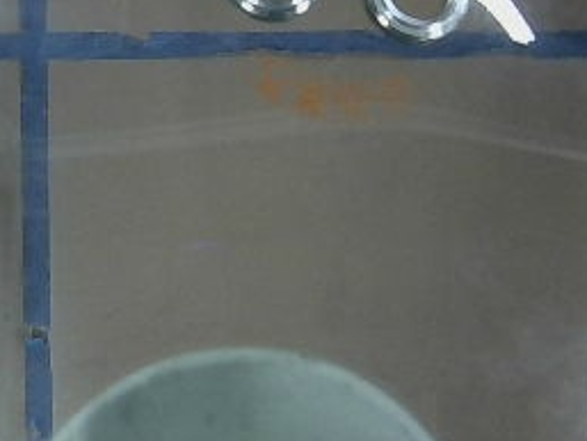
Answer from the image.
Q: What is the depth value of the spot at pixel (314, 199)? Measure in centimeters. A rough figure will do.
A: Approx. 39 centimetres
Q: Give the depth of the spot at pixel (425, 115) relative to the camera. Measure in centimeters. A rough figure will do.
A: Approx. 39 centimetres
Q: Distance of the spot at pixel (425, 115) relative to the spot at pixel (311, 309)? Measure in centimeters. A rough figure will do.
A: Approx. 8 centimetres
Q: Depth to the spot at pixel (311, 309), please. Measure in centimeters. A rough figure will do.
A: Approx. 40 centimetres
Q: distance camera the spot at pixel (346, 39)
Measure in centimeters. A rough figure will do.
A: Approx. 39 centimetres
